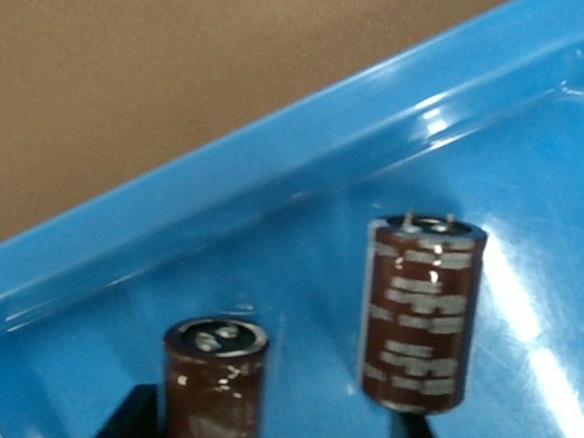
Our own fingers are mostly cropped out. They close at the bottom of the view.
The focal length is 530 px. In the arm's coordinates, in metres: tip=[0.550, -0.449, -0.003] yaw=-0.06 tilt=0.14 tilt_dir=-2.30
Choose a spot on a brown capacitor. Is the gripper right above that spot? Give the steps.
Brown capacitor: pixel (214, 419)
Spot straight below the gripper: (274, 425)
Offset right in the picture ~ -0.010 m
Offset up in the picture ~ 0.020 m
Picture right, in the arm's axes = (cos(yaw), sin(yaw)) = (cos(-0.06), sin(-0.06)) = (0.998, -0.060)
Picture up, in the arm's axes = (-sin(yaw), cos(yaw)) = (0.060, 0.998)
Move = offset right * picture right + offset up * picture up = -0.010 * (0.998, -0.060) + 0.020 * (0.060, 0.998) = (-0.009, 0.021) m
Target = tip + move = (0.550, -0.449) + (-0.009, 0.021) = (0.541, -0.428) m
Distance to move = sqrt((-0.009)**2 + 0.021**2) = 0.023 m
Lined up (within 0.02 m)? 0.023 >= 0.02, so no
